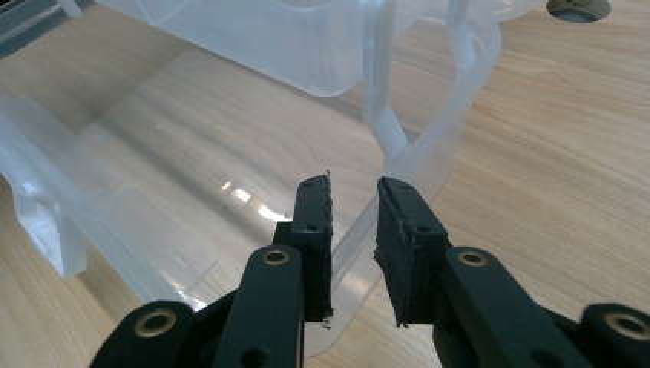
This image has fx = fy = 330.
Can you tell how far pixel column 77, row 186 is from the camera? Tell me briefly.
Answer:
The camera is 27.8 cm from pixel column 77, row 186.
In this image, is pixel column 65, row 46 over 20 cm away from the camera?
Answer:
Yep.
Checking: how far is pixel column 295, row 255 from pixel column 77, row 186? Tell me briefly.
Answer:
Approximately 28.8 cm.
